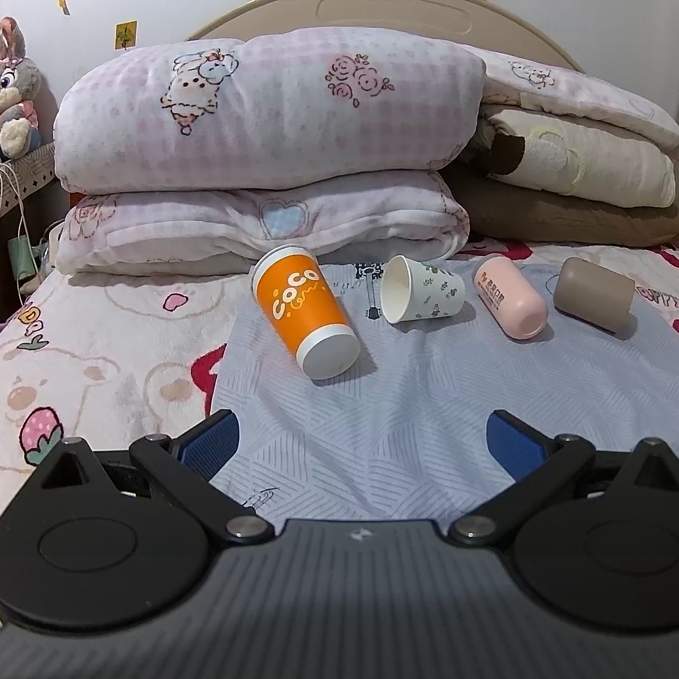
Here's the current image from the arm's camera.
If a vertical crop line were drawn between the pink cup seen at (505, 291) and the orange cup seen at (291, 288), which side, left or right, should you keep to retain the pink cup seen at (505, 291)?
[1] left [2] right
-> 2
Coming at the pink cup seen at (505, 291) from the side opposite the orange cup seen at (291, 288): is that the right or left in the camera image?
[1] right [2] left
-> 1
